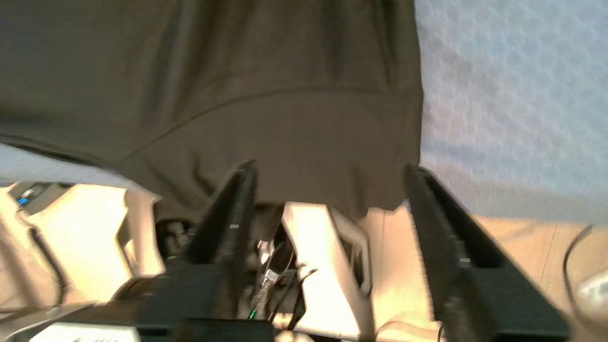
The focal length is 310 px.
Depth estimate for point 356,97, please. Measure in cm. 14.4cm or so.
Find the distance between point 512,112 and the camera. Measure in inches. 5.3in, roughly.
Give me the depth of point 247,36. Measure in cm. Around 14.3cm.
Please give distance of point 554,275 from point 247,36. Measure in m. Looks like 0.885m.
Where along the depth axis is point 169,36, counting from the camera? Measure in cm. It's 14.6cm away.
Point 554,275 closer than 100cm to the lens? Yes
